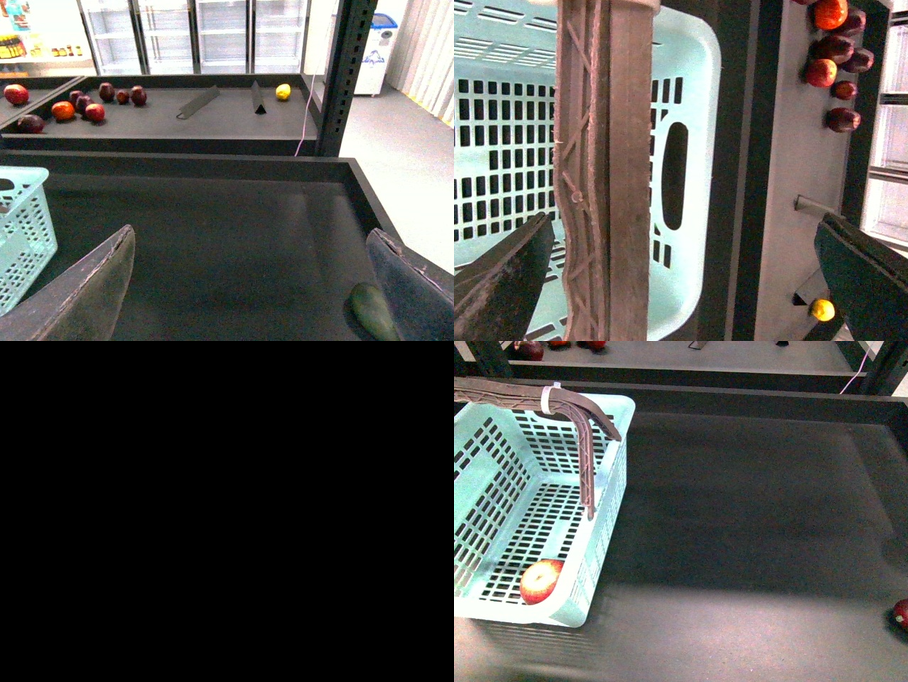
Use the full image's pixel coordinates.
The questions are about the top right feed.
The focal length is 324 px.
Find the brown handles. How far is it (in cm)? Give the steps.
Position in the image: (605, 167)
Edges: (553, 170), (648, 172)
Size in the image = sqrt((648 - 553)**2 + (172 - 170)**2) = 95 px
Real size ~ 2.8 cm
Distance from the camera = focal length * real size / size in the image = 324 * 2.8 / 95 = 9.5 cm
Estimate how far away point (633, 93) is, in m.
0.09
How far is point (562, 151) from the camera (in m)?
0.09
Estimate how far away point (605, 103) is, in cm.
9.0
